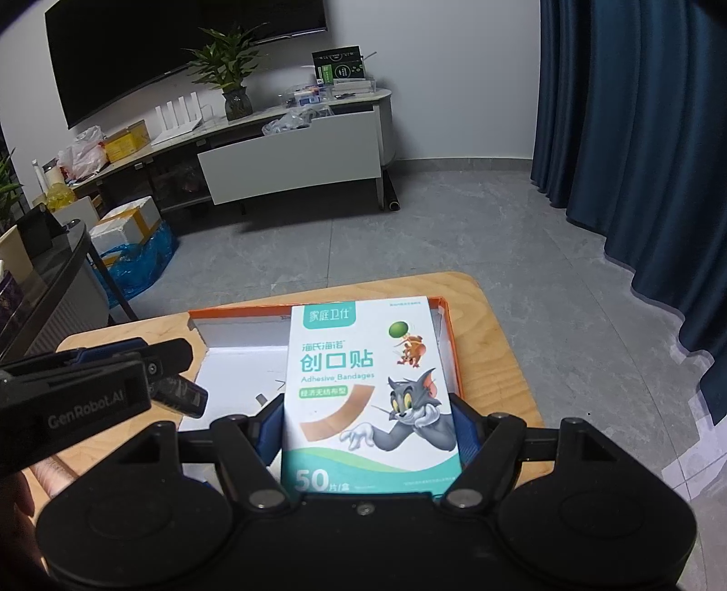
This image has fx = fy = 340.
If you stretched a string from the surface at (x=163, y=241) straight to the surface at (x=397, y=422), how long would it be? (in centimeters) Answer: roughly 136.8cm
Find the bandage carton. Give the pixel, then the depth in centimeters. Answer: (x=369, y=391), 12.7cm
grey floor tiles visible? Return a boolean. Answer: true
